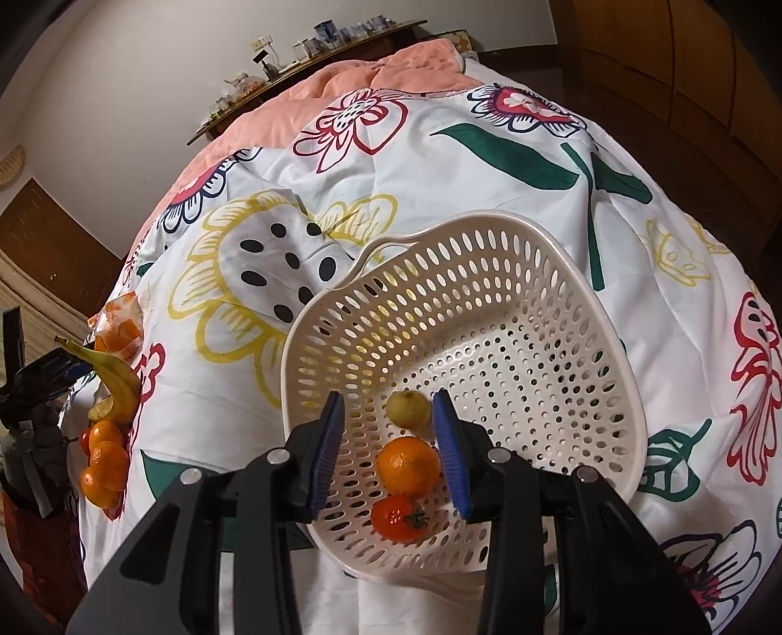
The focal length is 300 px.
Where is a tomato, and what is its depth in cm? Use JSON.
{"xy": [400, 518], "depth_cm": 12.9}
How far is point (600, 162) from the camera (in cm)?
22.0
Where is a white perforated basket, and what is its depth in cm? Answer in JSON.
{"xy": [577, 312], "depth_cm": 11.5}
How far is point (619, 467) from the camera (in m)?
0.083
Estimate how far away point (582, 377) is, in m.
0.124
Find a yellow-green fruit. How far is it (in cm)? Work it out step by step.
Location: (409, 408)
Opposite edges: (408, 390), (408, 429)
Size in pixels = 429 - 390 = 39 px
Physical size: about 2.4 cm
Depth = focal length * physical size / size in pixels = 300 * 2.4 / 39 = 18.5 cm
